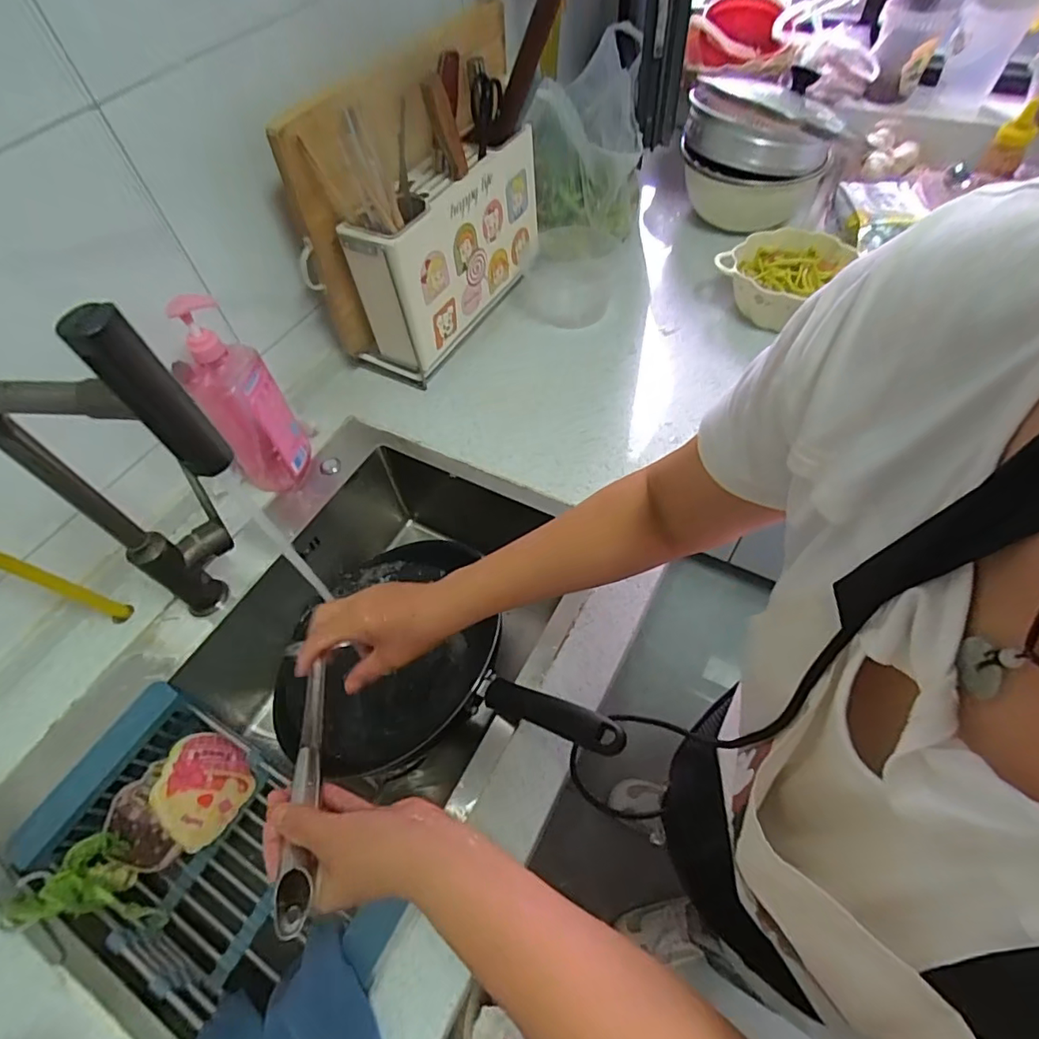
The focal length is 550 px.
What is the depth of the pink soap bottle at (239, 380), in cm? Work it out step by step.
Endpoints: (171, 301), (298, 484)
Physical span ≈ 27.6 cm
Apparent span = √((298 − 171)² + (484 − 301)²) = 223 px
Depth = focal length × physical span ÷ apparent span = 550 × 27.6 ÷ 223 = 68.1 cm
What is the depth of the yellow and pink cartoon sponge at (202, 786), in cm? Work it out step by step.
Endpoints: (233, 743), (164, 833)
Physical span ≈ 12.4 cm
Apparent span = √((233 − 164)² + (833 − 743)²) = 113 px
Depth = focal length × physical span ÷ apparent span = 550 × 12.4 ÷ 113 = 60.4 cm
